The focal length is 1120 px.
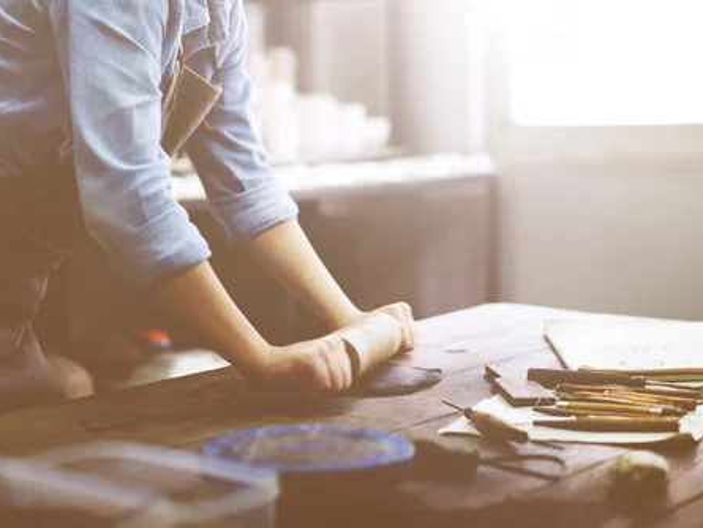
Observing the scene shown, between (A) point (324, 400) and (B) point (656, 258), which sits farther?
(B) point (656, 258)

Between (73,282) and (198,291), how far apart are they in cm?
147

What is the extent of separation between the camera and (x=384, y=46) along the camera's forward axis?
12.5 feet

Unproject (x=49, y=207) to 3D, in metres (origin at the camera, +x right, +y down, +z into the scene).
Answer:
(-0.38, -0.07, 1.42)

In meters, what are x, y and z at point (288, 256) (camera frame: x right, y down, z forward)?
(-0.09, -0.01, 1.58)

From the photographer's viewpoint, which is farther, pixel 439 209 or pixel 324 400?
pixel 439 209

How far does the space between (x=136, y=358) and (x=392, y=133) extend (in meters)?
1.37

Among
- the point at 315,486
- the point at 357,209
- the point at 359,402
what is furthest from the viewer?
the point at 357,209

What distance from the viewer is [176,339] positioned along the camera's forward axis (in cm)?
312

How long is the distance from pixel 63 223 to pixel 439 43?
2.46 m

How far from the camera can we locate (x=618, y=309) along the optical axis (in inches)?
130

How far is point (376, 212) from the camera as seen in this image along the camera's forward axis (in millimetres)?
3206

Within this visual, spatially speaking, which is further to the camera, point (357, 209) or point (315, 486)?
point (357, 209)

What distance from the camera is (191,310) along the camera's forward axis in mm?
1239

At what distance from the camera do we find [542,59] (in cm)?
344

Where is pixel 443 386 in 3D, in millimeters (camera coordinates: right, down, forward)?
(105, 141, 1284)

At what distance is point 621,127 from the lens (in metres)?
3.25

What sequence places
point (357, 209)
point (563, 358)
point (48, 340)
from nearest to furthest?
point (563, 358) → point (48, 340) → point (357, 209)

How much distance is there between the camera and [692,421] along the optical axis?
3.59 ft

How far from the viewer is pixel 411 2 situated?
12.2 feet

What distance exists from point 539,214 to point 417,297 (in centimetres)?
46

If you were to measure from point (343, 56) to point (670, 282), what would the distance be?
140 cm

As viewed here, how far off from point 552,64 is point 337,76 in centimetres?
82
